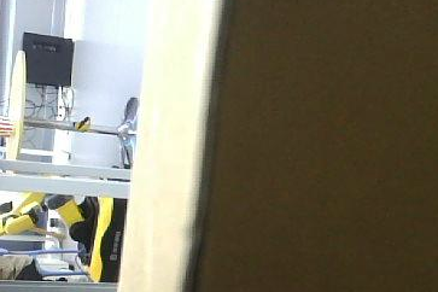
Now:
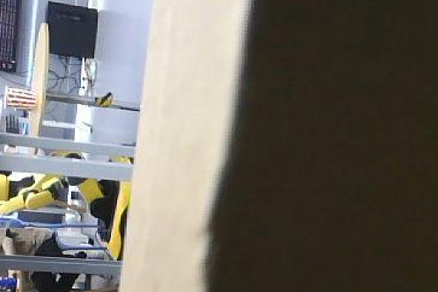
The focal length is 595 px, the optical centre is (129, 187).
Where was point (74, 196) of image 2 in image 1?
[53, 223]
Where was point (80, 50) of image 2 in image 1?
[56, 78]
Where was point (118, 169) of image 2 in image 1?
[100, 185]
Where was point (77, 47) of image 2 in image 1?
[54, 76]
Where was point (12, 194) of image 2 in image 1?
out of view
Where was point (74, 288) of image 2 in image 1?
out of view
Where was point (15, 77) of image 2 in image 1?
out of view
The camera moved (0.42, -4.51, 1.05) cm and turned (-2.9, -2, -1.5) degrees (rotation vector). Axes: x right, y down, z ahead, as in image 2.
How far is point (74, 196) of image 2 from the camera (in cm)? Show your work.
Same point in image 1: (53, 223)
Lens distortion: small
Corrected for the turn = (53, 223) rotated by (2.9, 2, 1.5) degrees = (74, 191)
Parallax in y = 191 − 196 = -5 px, too small to triangulate
Estimated depth ≈ 470.7 cm
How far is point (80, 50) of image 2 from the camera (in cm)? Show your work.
Same point in image 1: (56, 78)
Lens distortion: small
Corrected for the turn = (56, 78) rotated by (2.9, 2, 1.5) degrees = (80, 45)
Parallax in y = 45 − 50 = -5 px, too small to triangulate
Estimated depth ≈ 660.7 cm
